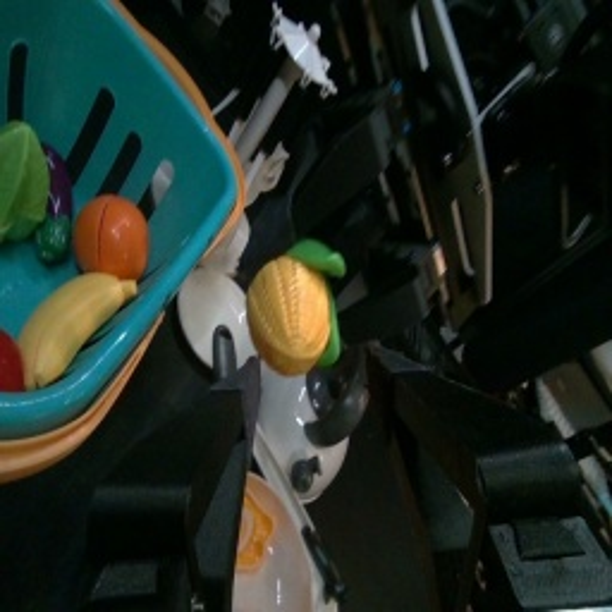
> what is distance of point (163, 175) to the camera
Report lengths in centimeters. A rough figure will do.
32 centimeters.
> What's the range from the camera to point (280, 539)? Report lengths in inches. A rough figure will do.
11 inches.
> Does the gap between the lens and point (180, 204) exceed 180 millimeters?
Yes.
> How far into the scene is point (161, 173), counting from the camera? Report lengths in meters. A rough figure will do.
0.32 meters.
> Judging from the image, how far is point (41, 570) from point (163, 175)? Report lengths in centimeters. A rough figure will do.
23 centimeters.
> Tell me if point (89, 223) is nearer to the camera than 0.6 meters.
Yes.
